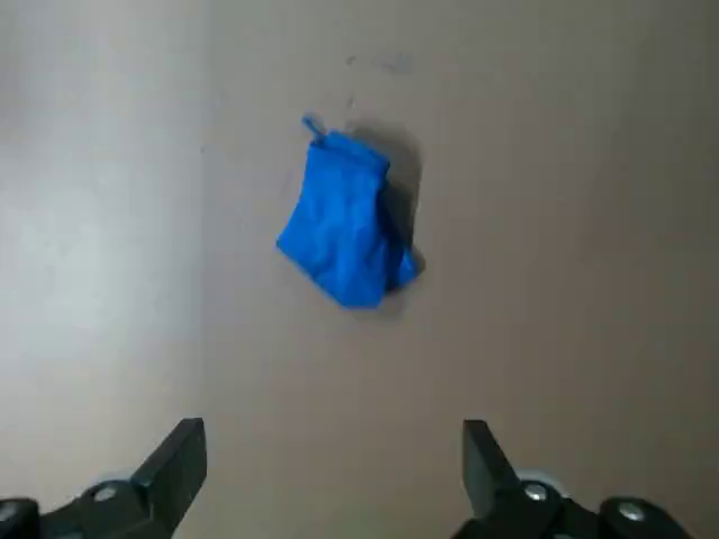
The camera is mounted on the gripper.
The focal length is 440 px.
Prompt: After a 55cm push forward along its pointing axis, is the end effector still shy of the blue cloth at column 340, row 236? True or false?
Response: False.

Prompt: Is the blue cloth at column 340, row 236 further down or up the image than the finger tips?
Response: Up.

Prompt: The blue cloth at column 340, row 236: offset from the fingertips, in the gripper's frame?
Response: Left by 1.1cm, up by 5.8cm, forward by 25.5cm.

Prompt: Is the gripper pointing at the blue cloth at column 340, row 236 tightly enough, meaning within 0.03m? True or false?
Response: False.

